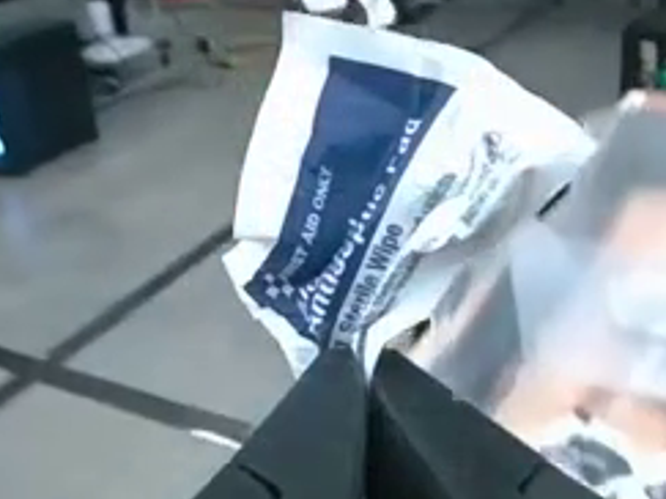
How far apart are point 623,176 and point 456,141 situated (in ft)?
1.33

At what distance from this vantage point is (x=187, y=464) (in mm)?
1557

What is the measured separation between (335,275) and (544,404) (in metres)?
0.28

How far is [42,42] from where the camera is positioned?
299.8cm

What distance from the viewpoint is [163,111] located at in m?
3.60

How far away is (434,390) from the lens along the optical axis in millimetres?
94

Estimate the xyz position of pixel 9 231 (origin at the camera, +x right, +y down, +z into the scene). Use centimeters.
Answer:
(-96.8, -5.3, 259.7)

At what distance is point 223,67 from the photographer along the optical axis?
4.10 metres

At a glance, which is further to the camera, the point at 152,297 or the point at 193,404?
the point at 152,297

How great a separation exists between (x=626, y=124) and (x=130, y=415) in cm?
139.5

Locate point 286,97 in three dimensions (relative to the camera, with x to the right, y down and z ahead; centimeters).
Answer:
(-0.7, -2.3, 13.4)

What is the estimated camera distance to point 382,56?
5.33 inches

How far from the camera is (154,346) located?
1.93 m

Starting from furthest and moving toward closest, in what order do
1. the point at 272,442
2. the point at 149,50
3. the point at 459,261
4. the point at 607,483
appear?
the point at 149,50, the point at 607,483, the point at 459,261, the point at 272,442

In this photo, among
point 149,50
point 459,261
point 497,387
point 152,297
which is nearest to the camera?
point 459,261

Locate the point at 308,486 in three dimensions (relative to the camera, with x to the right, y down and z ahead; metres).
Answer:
(-0.002, 0.019, 0.070)

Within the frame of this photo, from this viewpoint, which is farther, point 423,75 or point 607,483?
point 607,483

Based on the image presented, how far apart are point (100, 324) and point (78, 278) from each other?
285 mm

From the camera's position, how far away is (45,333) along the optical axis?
2.04 meters

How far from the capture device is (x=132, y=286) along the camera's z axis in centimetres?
220.2

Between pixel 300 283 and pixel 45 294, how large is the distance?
2.22m

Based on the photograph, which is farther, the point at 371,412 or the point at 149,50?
the point at 149,50

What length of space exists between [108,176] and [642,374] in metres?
2.75
